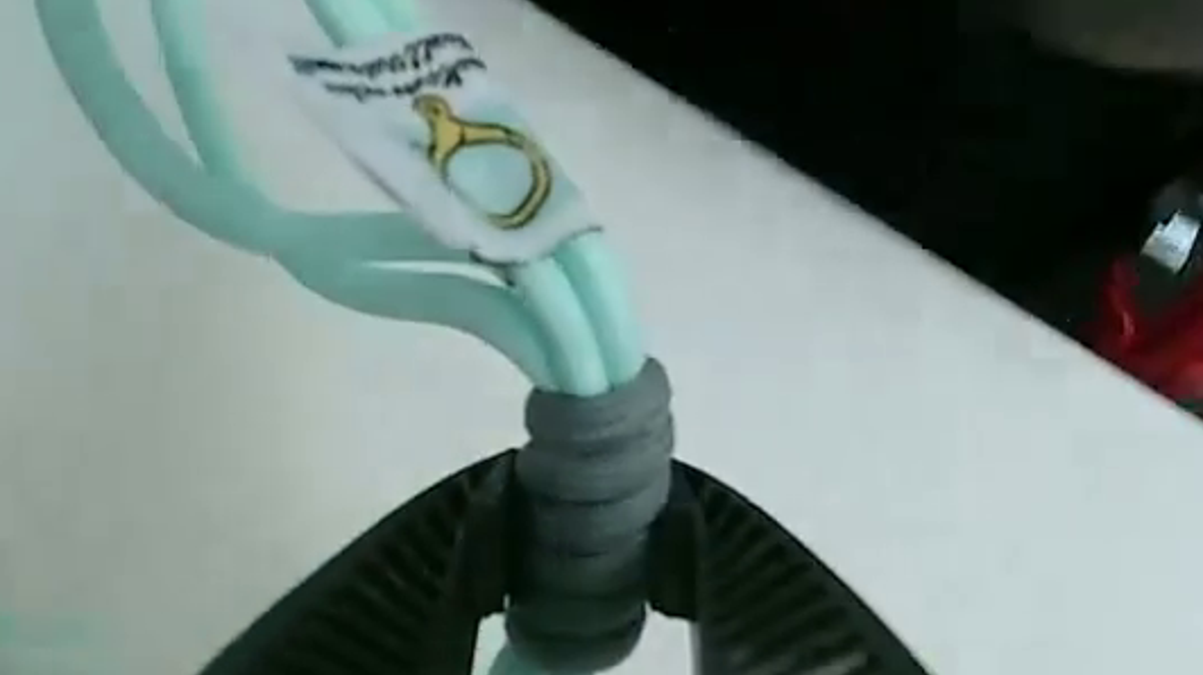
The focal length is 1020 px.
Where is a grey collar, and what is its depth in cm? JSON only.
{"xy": [592, 426], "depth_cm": 12.1}
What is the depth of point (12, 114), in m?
0.38
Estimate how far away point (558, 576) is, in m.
0.13
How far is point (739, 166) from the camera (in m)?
0.44
